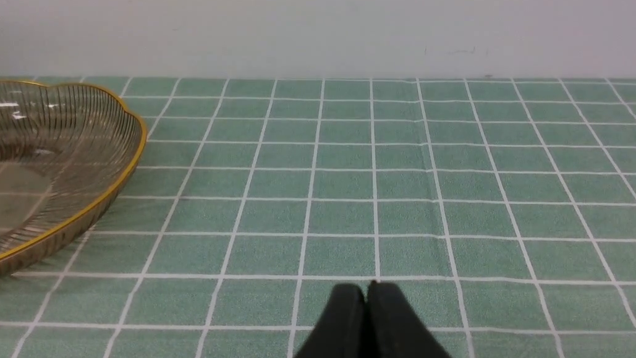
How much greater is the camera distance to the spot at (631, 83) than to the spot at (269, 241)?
19.6 centimeters
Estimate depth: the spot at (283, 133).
49.0 centimeters
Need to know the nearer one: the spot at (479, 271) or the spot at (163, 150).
the spot at (479, 271)
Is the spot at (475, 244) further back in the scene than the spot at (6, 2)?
no
